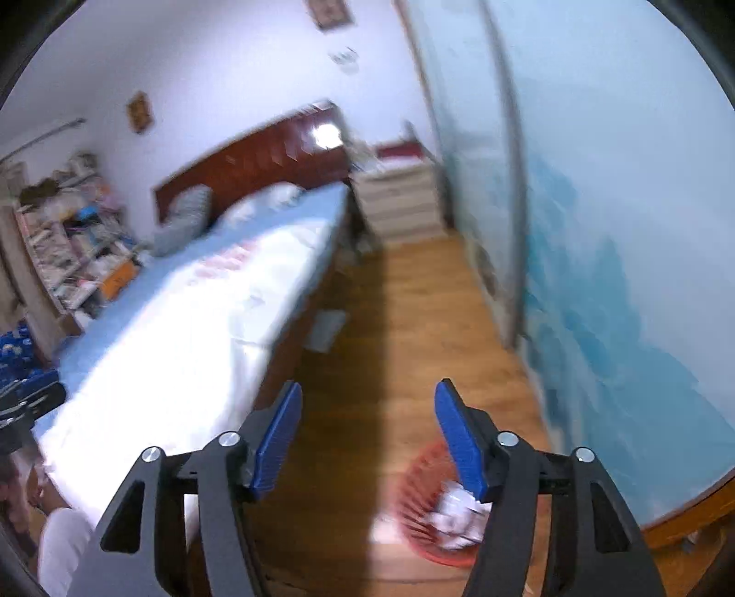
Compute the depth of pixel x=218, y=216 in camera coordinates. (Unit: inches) 75.6 in.
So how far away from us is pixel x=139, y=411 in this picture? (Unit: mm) Pixel x=139, y=411 sits about 397 mm away.
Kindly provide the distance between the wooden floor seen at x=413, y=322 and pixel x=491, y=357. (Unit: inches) About 15.0 in, straight-line.
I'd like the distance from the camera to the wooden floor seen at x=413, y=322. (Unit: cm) Looks like 121.2 cm.
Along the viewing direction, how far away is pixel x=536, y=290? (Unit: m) Maybe 0.682 m.
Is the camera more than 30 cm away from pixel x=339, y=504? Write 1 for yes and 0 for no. 1
